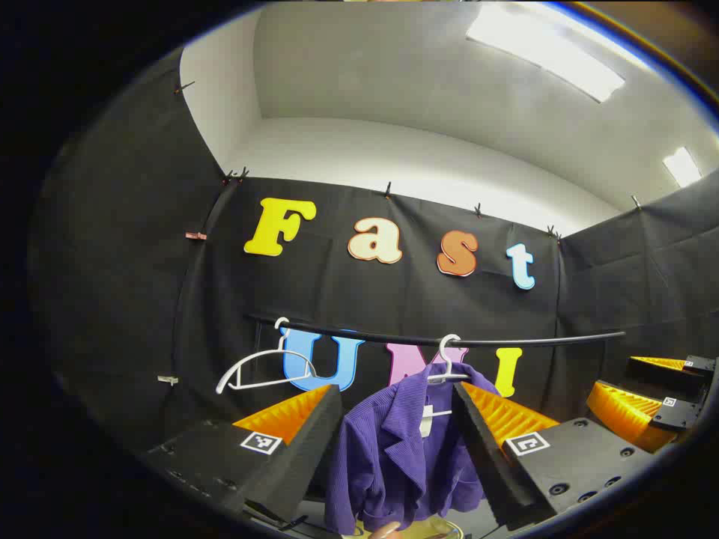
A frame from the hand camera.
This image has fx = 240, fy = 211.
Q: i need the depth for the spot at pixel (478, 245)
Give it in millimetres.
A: Close to 1105 mm.
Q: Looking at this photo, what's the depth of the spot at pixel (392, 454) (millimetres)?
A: Looks like 282 mm.
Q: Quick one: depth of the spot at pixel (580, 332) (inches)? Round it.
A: 29 in or so.
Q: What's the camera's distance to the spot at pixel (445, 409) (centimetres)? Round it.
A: It's 41 cm away.
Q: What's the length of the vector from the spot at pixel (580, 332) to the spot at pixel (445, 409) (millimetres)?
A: ~930 mm
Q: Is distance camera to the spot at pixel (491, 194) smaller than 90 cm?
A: No.
